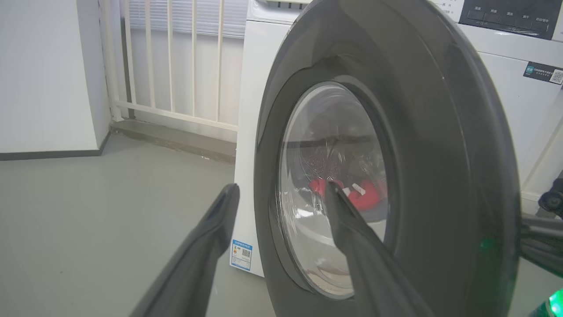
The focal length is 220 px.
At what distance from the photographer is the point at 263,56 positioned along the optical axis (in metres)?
0.453

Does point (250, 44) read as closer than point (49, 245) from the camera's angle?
Yes

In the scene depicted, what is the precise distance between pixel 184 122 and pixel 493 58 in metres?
1.870

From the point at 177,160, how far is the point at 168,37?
0.874 meters

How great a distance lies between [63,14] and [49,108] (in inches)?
22.15

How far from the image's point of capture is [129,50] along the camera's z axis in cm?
157.8

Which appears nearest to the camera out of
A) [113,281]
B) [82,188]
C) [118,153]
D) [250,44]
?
[250,44]

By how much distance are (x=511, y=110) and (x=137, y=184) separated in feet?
4.801

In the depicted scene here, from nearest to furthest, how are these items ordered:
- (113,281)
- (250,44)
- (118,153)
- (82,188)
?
(250,44) < (113,281) < (82,188) < (118,153)

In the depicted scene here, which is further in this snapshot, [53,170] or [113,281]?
[53,170]

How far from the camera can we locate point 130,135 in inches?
69.95

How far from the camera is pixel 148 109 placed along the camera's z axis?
1.769m

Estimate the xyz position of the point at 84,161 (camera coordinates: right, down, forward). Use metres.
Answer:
(-1.293, -0.051, 1.341)

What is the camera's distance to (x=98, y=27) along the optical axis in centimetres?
140.6

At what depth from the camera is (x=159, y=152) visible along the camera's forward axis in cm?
162.6

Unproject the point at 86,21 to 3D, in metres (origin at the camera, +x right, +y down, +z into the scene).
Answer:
(-1.208, -0.915, 1.225)

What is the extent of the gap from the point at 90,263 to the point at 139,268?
166mm

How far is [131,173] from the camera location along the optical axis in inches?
50.06

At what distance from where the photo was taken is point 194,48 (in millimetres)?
1441

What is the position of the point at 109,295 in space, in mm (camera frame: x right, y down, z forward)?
(-503, 366, 594)

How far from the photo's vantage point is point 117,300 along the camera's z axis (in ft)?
1.916

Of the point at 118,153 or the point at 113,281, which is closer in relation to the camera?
the point at 113,281

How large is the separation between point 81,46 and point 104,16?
0.442 m
